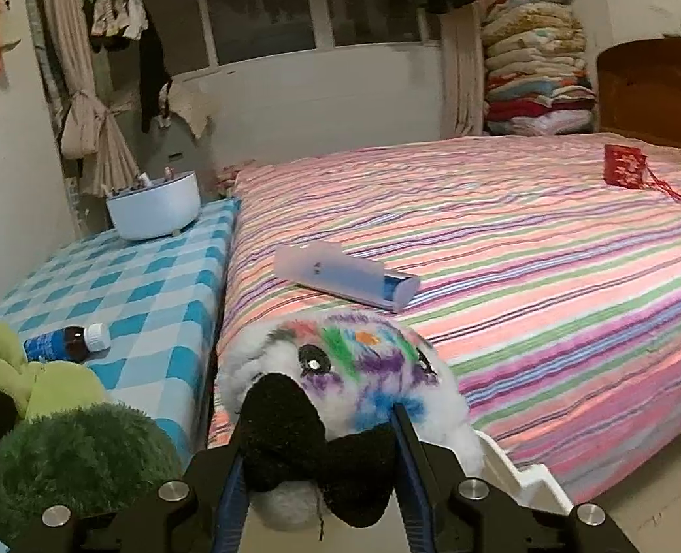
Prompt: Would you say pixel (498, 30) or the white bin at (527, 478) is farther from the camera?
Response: pixel (498, 30)

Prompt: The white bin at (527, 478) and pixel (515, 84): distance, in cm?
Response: 268cm

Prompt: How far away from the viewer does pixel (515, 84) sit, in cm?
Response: 223cm

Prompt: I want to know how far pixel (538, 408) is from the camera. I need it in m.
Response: 0.36m

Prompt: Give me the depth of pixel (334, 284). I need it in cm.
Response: 40cm

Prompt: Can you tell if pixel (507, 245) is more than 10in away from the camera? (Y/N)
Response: Y

